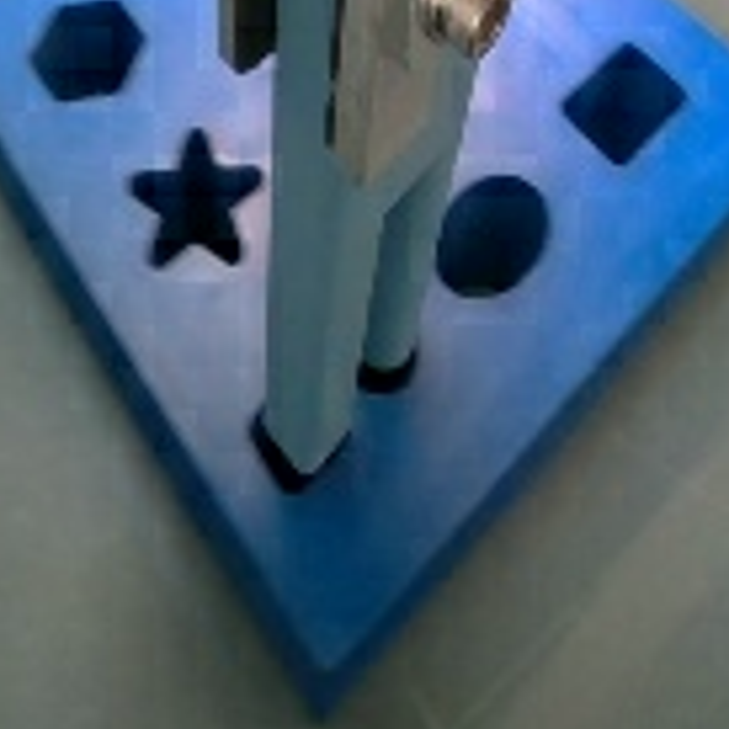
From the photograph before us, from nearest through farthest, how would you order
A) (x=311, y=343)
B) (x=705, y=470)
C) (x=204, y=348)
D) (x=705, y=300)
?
(x=311, y=343) → (x=204, y=348) → (x=705, y=470) → (x=705, y=300)

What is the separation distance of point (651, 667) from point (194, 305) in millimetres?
165

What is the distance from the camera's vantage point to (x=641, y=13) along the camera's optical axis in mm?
320

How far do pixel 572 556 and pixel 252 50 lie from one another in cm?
19.1

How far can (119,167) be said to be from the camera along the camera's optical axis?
27.2 centimetres

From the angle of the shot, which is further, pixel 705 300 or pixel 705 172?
pixel 705 300

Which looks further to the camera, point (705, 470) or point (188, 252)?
point (705, 470)

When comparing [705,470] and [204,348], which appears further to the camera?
[705,470]

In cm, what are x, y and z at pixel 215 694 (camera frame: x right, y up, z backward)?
(-4.6, -7.5, -26.1)

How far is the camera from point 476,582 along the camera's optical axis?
0.28 meters

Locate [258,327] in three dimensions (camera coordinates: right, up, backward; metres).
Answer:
(-0.033, 0.009, -0.254)

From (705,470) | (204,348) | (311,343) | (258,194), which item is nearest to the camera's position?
(311,343)

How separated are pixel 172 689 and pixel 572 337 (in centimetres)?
14.6

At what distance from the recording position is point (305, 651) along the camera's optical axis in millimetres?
224

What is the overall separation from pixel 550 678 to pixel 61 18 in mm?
244

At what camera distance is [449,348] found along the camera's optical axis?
0.843 ft

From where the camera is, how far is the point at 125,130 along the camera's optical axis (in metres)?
0.28

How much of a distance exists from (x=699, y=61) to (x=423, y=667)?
0.19m

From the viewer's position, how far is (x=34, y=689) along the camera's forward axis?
255mm

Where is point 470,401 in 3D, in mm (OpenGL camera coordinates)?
(30, -8, -251)

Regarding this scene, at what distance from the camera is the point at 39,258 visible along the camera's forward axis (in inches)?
12.29

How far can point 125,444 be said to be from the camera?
0.29m

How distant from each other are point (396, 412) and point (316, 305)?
0.07 meters
